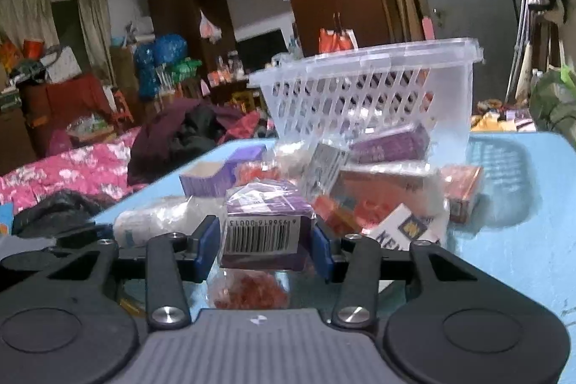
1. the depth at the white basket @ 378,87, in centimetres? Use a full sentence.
Measured from the camera, the white basket @ 378,87 is 30.1 cm away.
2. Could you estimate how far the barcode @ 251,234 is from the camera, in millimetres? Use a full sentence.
The barcode @ 251,234 sits 123 mm from the camera.
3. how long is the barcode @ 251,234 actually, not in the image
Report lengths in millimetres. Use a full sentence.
The object referred to as the barcode @ 251,234 is roughly 29 mm long.
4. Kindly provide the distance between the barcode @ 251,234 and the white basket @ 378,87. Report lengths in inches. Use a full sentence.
The distance from the barcode @ 251,234 to the white basket @ 378,87 is 9.2 in.
